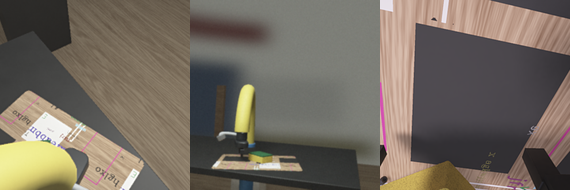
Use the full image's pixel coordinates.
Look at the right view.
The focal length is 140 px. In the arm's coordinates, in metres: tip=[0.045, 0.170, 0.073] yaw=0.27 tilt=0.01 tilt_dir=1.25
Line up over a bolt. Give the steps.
Bolt: at (380, 182)
Spot straight below the gripper: (455, 132)
Gap right in the image ≈ -0.083 m
Gap up in the image ≈ -0.070 m
Image right, in the arm's axes = (cos(yaw), sin(yaw)) = (cos(0.27), sin(0.27)) = (0.964, 0.267)
Image up, in the arm's axes = (-sin(yaw), cos(yaw)) = (-0.267, 0.964)
Move = gap right * image right + gap up * image up = -0.083 * (0.964, 0.267) + (-0.070) * (-0.267, 0.964) = (-0.061, -0.090) m
New position = tip + move = (0.045, 0.170) + (-0.061, -0.090) = (-0.016, 0.080) m
Distance to move = sqrt((-0.061)^2 + (-0.090)^2) = 0.109 m
Lined up before the move (within 0.02 m)? 0.109 >= 0.02, so no
